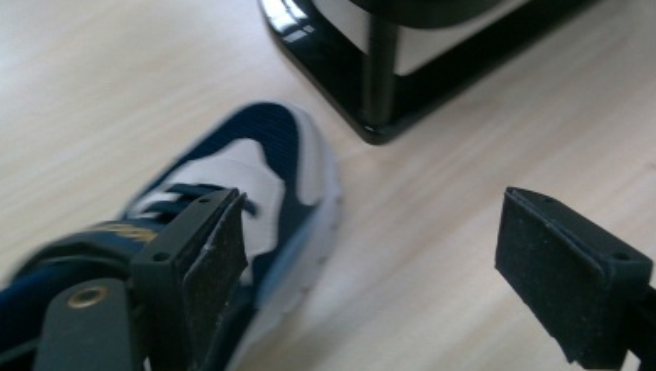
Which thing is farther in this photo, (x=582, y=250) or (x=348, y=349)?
(x=348, y=349)

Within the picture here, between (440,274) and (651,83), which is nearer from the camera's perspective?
(440,274)

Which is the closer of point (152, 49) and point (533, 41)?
point (533, 41)

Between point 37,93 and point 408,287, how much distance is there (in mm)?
285

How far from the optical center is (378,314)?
186 millimetres

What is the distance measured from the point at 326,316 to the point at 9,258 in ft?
0.606

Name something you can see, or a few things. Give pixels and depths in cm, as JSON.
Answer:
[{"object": "sneaker", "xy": [274, 174], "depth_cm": 17.1}]

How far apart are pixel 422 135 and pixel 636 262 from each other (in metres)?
0.172

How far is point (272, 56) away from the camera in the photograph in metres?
0.265

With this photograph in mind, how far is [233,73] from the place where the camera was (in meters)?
0.260

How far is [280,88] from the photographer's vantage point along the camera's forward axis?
25.2 centimetres

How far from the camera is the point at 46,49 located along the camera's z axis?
282mm

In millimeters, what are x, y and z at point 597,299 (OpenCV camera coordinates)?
(49, 21, 65)

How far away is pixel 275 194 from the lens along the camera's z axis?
0.540 feet

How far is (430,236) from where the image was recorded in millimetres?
201

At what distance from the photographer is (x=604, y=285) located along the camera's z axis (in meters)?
0.063

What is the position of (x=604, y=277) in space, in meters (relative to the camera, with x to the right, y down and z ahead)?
(0.049, 0.016, 0.063)

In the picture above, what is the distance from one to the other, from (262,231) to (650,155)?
23.0cm
